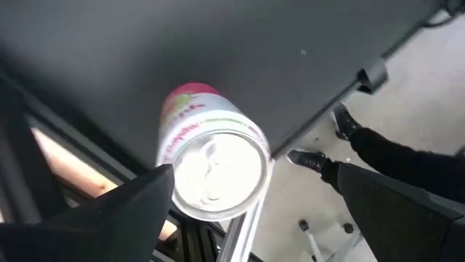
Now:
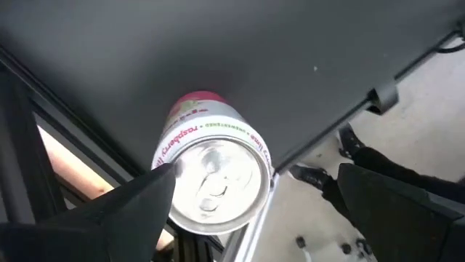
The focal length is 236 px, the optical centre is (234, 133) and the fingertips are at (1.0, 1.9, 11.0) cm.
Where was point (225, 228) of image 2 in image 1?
[228, 214]
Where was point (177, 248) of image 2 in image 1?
[181, 237]
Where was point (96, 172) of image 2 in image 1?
[97, 170]
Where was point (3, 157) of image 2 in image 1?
[3, 160]
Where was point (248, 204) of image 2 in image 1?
[250, 192]
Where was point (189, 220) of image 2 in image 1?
[195, 209]
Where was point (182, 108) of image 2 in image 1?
[177, 102]
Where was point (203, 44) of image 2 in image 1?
[191, 35]
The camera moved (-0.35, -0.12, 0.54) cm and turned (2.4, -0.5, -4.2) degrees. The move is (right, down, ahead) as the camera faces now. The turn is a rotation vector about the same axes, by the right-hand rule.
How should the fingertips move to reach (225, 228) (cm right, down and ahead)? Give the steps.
In image 1: (228, 214)
Lens distortion: small
With the camera's turn undone = (228, 214) rotated by (-2.4, 0.5, 4.2) degrees = (224, 225)
Disparity in y = 225 - 228 = -3 px, too small to triangulate
Depth: about 13.6 cm
Right of the camera = (x - centre x) * depth / focal length = (225 - 234) * 13.6 / 236 = -0.5 cm
Down from the camera = (y - centre y) * depth / focal length = (228 - 133) * 13.6 / 236 = 5.5 cm
Offset = (right, down, depth) - fingertips = (-0.5, 5.5, 13.6) - (1.0, 1.9, 11.0) = (-1.5, 3.6, 2.6) cm
Between the fingers? no
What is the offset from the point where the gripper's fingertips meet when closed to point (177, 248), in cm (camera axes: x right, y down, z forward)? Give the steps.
In image 1: (181, 237)
Lens distortion: small
With the camera's turn undone = (181, 237) rotated by (-2.4, 0.5, 4.2) degrees = (174, 245)
Disparity in x = 174 - 177 = -3 px, too small to triangulate
Depth: about 22.3 cm
Right of the camera = (x - centre x) * depth / focal length = (177 - 234) * 22.3 / 236 = -5.4 cm
Down from the camera = (y - centre y) * depth / focal length = (248 - 133) * 22.3 / 236 = 10.9 cm
Offset = (right, down, depth) - fingertips = (-5.4, 10.9, 22.3) - (1.0, 1.9, 11.0) = (-6.4, 9.0, 11.3) cm
Between the fingers? no
